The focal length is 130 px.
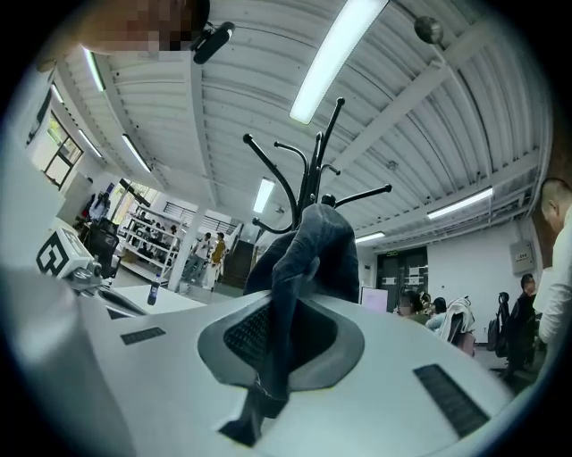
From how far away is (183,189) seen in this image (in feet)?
12.100

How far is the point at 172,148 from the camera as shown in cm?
205.9

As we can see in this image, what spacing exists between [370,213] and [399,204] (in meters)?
0.687

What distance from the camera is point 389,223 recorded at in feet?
8.939

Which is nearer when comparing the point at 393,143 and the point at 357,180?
the point at 393,143

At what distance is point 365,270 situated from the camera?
393.2 cm

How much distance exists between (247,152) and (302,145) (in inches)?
36.17

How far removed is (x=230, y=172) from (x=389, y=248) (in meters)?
4.852

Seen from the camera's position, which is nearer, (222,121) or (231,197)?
(222,121)

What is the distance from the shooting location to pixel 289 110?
4.117 ft

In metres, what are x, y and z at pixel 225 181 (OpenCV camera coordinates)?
(-1.404, -1.048, 2.895)

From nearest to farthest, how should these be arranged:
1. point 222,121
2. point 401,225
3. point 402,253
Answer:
1. point 222,121
2. point 401,225
3. point 402,253

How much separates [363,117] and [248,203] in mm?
3326

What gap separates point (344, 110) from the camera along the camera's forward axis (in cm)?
111.2

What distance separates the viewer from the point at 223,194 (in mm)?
3493

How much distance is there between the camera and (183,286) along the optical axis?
2.982 m

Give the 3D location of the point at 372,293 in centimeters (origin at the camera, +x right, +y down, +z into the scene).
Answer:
(109.4, 84.9, 143.8)

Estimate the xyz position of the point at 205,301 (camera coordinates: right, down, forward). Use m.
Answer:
(-2.337, 2.162, 3.255)

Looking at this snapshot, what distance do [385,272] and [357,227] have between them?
2.026 m

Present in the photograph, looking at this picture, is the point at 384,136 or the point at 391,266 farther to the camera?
the point at 391,266

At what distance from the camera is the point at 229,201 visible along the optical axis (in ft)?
12.598

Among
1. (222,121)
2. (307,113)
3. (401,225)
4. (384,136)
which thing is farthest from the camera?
(401,225)

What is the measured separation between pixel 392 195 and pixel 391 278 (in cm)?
309.5
